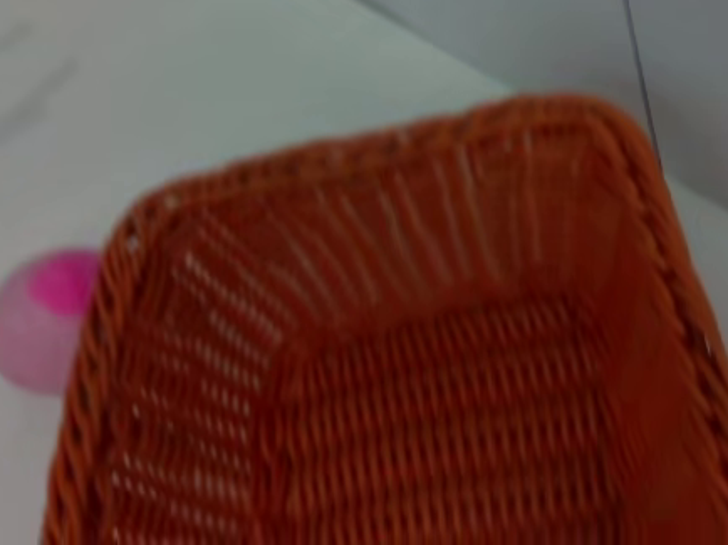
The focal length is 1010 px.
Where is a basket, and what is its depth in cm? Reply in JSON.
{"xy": [435, 331], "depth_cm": 41.6}
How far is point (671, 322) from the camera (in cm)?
30.1
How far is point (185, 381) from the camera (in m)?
0.375
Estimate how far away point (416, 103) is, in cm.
51.4
